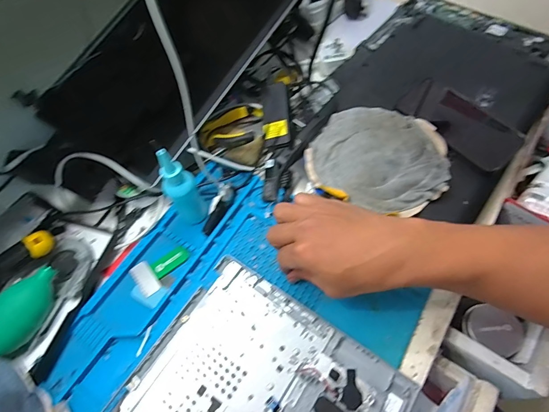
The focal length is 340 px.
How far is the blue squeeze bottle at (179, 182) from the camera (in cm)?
38.4
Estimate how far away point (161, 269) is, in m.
0.407
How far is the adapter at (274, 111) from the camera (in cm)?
46.5
